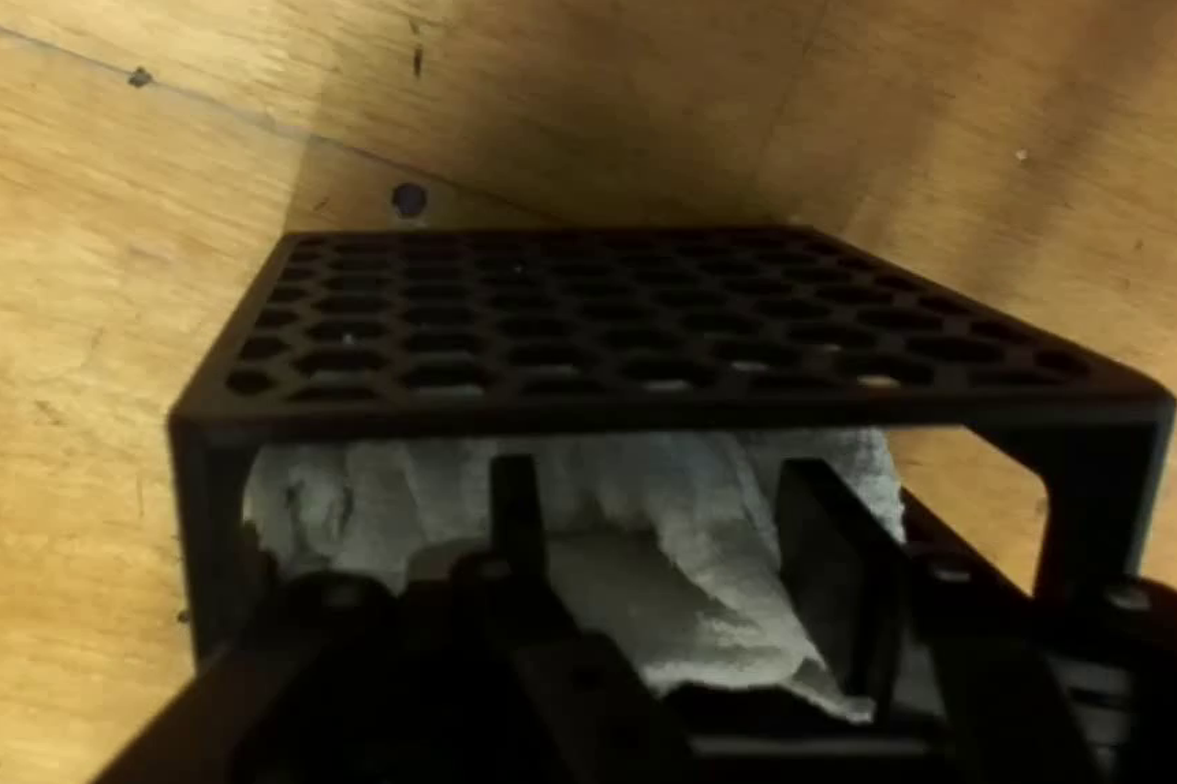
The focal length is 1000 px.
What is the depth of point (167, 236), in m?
0.249
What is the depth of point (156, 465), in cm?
26.8
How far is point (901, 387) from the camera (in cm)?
13.4
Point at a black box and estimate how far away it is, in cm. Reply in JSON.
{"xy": [666, 411], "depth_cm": 13.1}
